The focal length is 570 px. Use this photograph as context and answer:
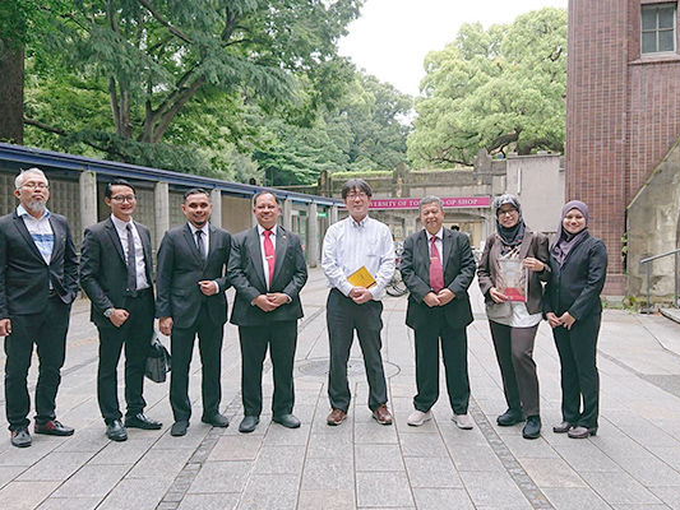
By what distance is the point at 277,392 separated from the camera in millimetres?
4626

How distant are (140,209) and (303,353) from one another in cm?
1060

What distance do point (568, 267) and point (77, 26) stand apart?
655 inches

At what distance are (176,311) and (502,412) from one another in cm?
286

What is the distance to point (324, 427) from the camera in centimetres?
451

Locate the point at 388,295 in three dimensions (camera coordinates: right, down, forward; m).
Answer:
(1.30, 1.08, 15.39)

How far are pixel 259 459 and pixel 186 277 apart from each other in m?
1.46

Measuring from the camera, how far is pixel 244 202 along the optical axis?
2291 centimetres

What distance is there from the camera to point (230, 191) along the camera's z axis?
19.5 meters

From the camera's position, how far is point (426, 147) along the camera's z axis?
3906 centimetres

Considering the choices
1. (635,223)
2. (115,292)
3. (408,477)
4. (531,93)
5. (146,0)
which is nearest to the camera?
(408,477)

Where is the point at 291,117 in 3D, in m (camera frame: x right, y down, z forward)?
(-1.93, -5.47, 22.88)

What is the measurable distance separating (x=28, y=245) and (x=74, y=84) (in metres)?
18.4

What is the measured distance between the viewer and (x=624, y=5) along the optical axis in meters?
12.0

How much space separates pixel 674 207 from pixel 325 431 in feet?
33.7

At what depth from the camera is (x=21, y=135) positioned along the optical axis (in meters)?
14.9

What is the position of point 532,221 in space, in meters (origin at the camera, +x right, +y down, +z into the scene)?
(9.67, -1.70, 28.77)

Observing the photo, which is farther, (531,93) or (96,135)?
(531,93)

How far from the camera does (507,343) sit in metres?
4.57

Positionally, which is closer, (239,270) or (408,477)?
(408,477)

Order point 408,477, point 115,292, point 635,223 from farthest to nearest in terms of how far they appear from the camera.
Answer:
1. point 635,223
2. point 115,292
3. point 408,477

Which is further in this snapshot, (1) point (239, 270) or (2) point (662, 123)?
(2) point (662, 123)

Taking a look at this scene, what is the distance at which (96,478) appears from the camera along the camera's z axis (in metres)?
3.53
